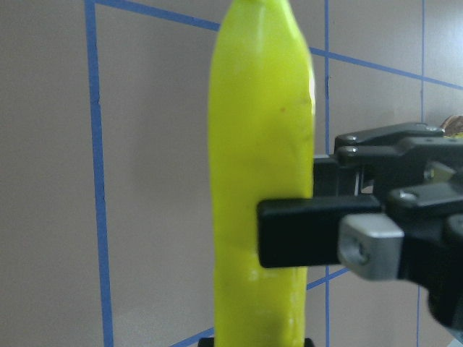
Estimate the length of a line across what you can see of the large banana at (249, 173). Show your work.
Physical span ~ 3.7 cm
Edge pixels: (210, 173), (311, 173)
Span in pixels = 311 - 210 = 101 px
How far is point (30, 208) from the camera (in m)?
0.307
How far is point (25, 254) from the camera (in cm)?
30.6
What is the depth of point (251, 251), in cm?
12.2
